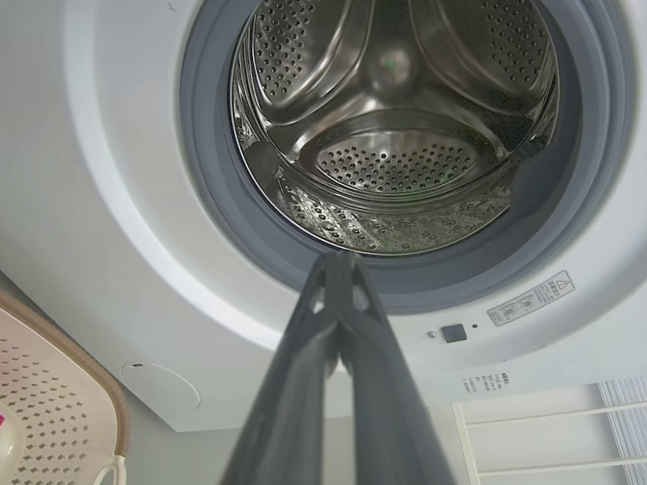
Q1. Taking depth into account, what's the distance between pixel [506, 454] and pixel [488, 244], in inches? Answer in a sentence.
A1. They're about 94.4 inches apart.

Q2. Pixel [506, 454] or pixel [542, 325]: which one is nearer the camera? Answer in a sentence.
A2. Pixel [542, 325] is closer.

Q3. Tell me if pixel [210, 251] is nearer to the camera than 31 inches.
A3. yes

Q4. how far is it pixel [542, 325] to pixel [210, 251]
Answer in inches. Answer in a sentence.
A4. It comes to 13.3 inches.

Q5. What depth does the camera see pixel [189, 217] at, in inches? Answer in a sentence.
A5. The camera is 14.7 inches from pixel [189, 217].

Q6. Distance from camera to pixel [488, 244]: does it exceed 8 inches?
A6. yes

